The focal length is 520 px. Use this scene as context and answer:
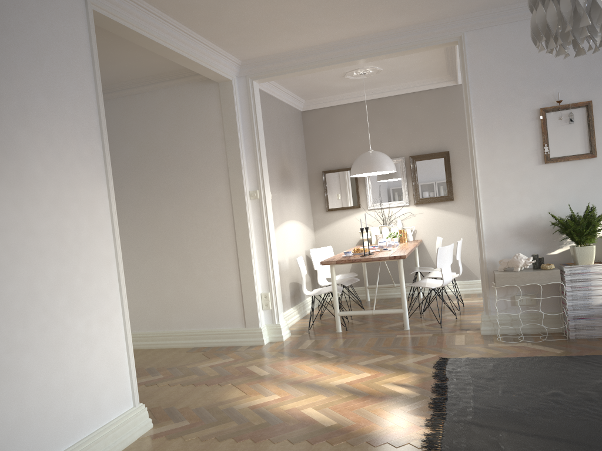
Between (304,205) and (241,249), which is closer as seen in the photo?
(241,249)

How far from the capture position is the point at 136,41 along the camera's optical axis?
3788 mm

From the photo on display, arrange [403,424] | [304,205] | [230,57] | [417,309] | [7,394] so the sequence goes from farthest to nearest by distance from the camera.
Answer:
[304,205] → [417,309] → [230,57] → [403,424] → [7,394]

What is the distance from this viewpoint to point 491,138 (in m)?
4.54

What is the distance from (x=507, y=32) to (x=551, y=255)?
6.36 ft

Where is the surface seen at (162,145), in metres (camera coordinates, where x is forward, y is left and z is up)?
(5.36, 1.42, 0.90)

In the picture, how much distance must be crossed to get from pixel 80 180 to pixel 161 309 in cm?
279

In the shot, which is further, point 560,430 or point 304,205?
point 304,205

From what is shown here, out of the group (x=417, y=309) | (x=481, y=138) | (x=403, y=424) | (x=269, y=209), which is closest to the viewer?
(x=403, y=424)

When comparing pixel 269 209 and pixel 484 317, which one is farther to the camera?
pixel 269 209

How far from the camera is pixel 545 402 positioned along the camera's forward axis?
3.00 m

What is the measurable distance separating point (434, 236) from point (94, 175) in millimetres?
4792

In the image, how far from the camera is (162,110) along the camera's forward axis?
210 inches

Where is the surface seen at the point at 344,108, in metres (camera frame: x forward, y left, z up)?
(7.05, -0.59, 1.69)

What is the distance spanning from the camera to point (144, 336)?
554 centimetres

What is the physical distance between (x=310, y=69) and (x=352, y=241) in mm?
2794

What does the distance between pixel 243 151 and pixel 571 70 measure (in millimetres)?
2976

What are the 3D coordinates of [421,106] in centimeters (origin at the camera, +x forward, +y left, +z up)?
(675, -156, 165)

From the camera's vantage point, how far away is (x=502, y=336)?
4438mm

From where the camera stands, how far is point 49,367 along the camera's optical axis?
8.51 feet

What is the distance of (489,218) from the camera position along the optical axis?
4587 mm

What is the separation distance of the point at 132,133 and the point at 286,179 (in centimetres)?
185

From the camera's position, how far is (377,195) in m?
6.98
